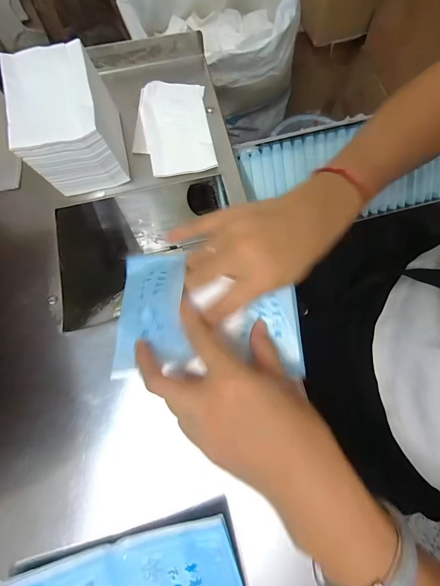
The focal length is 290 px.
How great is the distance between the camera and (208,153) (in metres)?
0.293

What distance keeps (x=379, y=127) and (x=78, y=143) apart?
0.259 meters

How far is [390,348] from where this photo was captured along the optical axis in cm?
31.9

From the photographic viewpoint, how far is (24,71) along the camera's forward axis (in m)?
0.234

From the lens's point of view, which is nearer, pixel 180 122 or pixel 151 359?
pixel 151 359

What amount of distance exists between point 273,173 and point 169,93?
0.154m

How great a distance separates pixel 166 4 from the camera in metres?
0.639

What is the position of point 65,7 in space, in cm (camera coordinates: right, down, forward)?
(-61.0, -114.3, 105.2)

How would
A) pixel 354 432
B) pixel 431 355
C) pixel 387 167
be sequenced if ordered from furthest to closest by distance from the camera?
pixel 354 432
pixel 431 355
pixel 387 167

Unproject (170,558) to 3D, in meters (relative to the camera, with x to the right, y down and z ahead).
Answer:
(-0.033, 0.179, 0.233)

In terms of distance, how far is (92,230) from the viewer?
1.399 feet

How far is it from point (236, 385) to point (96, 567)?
169mm

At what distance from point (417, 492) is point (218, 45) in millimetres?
910

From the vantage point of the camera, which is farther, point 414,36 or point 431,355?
point 414,36

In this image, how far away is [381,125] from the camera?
23.8 cm

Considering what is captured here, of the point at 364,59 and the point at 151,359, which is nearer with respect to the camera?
the point at 151,359

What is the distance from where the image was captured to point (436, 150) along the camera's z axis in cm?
25.2

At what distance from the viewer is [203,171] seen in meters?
0.295

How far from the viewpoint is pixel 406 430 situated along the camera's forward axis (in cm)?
32.5

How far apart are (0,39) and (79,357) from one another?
150.9 centimetres

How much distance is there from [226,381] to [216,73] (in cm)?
60.6

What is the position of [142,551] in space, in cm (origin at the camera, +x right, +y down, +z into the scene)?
(-5.2, 17.5, 23.5)

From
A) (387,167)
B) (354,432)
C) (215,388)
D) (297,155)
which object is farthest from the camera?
(354,432)
